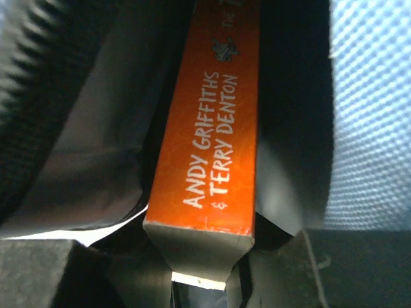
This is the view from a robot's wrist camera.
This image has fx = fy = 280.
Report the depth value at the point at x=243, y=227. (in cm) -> 6.7 centimetres
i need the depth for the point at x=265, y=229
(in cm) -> 8.8 centimetres
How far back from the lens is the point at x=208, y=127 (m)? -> 0.071 metres
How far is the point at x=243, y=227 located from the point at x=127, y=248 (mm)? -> 30 millimetres
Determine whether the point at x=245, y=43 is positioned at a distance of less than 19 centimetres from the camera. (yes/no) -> yes
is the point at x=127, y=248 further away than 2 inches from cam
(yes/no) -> yes
